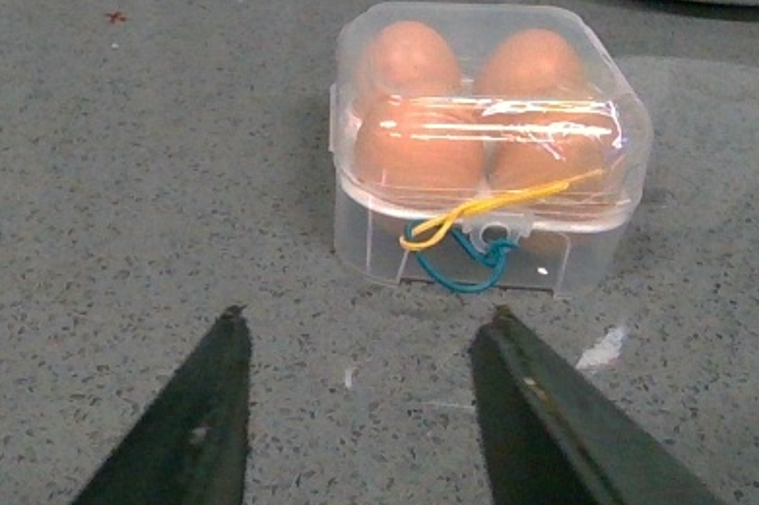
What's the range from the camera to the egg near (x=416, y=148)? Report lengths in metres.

~0.235m.

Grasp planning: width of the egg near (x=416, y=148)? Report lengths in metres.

~0.040m.

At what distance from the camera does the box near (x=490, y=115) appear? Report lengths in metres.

~0.235m.

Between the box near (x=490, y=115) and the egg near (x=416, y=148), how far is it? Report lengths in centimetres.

~2.5cm.

